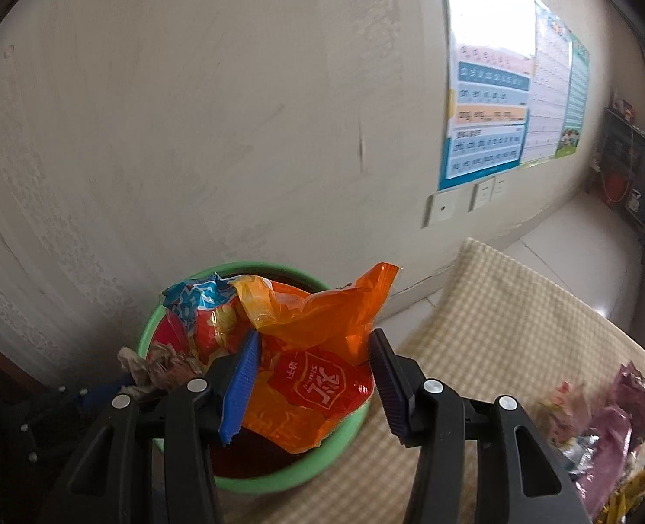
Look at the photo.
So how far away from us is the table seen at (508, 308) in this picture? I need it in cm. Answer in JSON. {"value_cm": 25.3}
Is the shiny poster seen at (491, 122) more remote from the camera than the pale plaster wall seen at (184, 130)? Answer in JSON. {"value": true}
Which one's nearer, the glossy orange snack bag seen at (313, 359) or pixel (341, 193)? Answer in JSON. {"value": "glossy orange snack bag seen at (313, 359)"}
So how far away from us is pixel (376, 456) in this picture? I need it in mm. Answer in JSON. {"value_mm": 172}
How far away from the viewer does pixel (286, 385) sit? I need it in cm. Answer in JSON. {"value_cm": 11.2}
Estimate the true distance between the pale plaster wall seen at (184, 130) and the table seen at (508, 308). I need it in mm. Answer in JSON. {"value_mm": 439}
